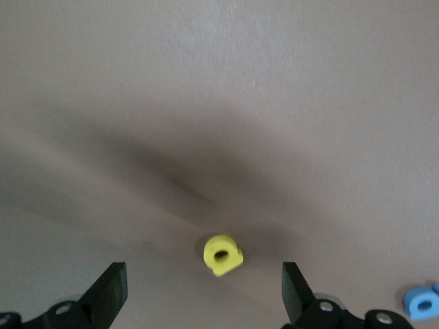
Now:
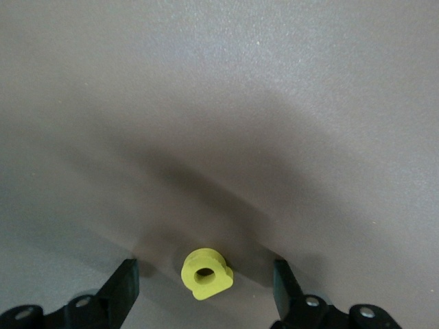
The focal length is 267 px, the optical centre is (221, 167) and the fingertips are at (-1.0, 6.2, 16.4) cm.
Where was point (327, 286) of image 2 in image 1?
[310, 261]
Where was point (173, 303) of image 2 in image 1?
[196, 280]
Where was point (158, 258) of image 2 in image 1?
[182, 243]
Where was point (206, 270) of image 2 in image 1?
[223, 252]
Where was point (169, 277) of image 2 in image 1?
[193, 259]
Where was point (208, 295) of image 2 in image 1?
[225, 272]
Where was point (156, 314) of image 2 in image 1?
[183, 290]
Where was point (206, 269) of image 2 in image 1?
[222, 251]
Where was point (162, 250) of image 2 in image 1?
[184, 237]
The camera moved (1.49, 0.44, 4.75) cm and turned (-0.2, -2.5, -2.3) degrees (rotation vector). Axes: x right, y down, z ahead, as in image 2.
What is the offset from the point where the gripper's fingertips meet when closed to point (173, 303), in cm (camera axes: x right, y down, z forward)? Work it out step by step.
Same point in image 1: (196, 280)
Lens distortion: small
Corrected for the turn = (196, 280) rotated by (0.2, 2.5, 2.3) degrees = (203, 278)
Disparity in x = 203 − 173 = 30 px
Pixels from centre = 203 − 221 = -18 px
Depth = (focal length × move right − pixels from centre × move ahead) ÷ disparity = (267 × 1.49 − (-18) × 4.75) ÷ 30 = (397.83 − (-85.5)) ÷ 30 = 483.33 ÷ 30 = 16.1 cm
Right of the camera = (x − centre x) × depth ÷ focal length = (173 − 221) × 16.1 ÷ 267 = -2.9 cm
Down from the camera = (y − centre y) × depth ÷ focal length = (303 − 167) × 16.1 ÷ 267 = 8.2 cm
Offset = (right, down, depth) − fingertips = (-2.9, 8.2, 16.1) − (-1.0, 6.2, 16.4) = (-1.9, 2.0, -0.3) cm
Between the fingers? no
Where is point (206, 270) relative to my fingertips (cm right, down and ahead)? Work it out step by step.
Same point in image 1: (223, 252)
Lens distortion: small
Corrected for the turn = (223, 252) rotated by (0.2, 2.5, 2.3) degrees = (231, 251)
Disparity in x = 231 − 206 = 25 px
Pixels from centre = 231 − 221 = 10 px
Depth = (focal length × move right − pixels from centre × move ahead) ÷ disparity = (267 × 1.49 − 10 × 4.75) ÷ 25 = (397.83 − 47.5) ÷ 25 = 350.33 ÷ 25 = 14.0 cm
Right of the camera = (x − centre x) × depth ÷ focal length = (206 − 221) × 14.0 ÷ 267 = -0.8 cm
Down from the camera = (y − centre y) × depth ÷ focal length = (270 − 167) × 14.0 ÷ 267 = 5.4 cm
Offset = (right, down, depth) − fingertips = (-0.8, 5.4, 14.0) − (-1.0, 6.2, 16.4) = (0.2, -0.8, -2.4) cm
Between the fingers? yes
